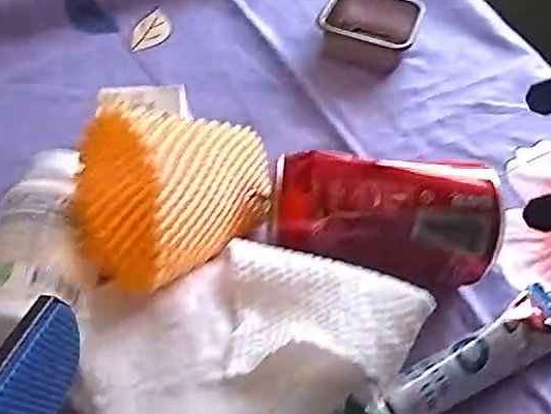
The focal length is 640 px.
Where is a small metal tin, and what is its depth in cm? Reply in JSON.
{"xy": [365, 26], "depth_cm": 47.5}
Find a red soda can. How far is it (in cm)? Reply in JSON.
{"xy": [417, 223], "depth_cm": 28.7}
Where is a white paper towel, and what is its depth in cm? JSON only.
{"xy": [204, 377], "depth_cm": 21.0}
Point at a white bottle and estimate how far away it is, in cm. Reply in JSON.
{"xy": [31, 256], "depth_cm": 20.4}
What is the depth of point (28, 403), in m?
0.091
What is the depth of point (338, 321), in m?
0.224
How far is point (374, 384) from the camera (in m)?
0.224
